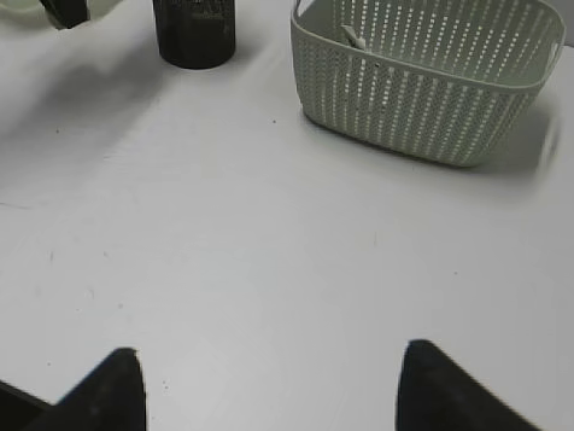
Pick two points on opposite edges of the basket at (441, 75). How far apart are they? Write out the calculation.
Physical size ~ 18.9 cm
Edges: (297, 83), (544, 83)
Size in pixels = 544 - 297 = 247 px
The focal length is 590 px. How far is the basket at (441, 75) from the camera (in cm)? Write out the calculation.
Depth = focal length * physical size / size in pixels = 590 * 18.9 / 247 = 45.1 cm
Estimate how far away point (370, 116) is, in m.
0.480
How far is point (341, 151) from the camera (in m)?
0.504
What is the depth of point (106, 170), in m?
0.483
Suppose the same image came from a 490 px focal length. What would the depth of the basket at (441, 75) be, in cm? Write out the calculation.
Depth = focal length * physical size / size in pixels = 490 * 18.9 / 247 = 37.5 cm
